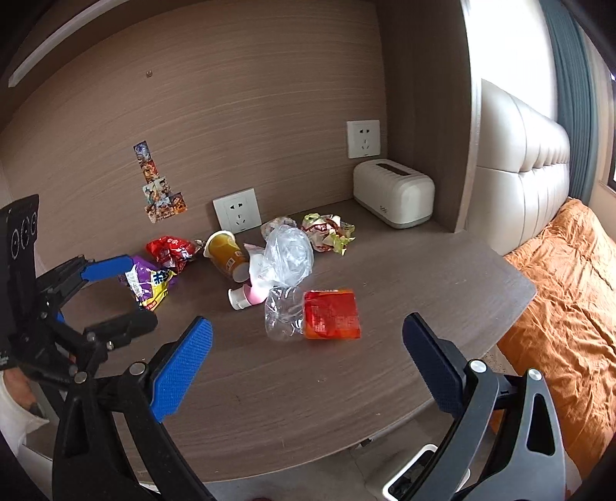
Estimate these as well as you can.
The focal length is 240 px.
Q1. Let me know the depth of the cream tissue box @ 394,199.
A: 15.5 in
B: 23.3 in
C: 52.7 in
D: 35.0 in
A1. A: 15.5 in

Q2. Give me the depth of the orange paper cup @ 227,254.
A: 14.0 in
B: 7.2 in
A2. A: 14.0 in

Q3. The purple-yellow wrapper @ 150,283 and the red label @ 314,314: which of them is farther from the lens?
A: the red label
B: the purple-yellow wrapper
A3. B: the purple-yellow wrapper

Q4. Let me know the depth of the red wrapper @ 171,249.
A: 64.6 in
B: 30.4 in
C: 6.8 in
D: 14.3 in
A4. D: 14.3 in

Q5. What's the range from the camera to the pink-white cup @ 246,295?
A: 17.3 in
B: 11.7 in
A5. B: 11.7 in

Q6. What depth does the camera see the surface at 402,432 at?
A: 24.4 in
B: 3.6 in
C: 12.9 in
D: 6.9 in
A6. A: 24.4 in

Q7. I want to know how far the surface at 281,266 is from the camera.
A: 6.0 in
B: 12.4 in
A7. B: 12.4 in

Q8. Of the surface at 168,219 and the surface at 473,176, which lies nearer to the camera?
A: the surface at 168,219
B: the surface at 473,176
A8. B: the surface at 473,176

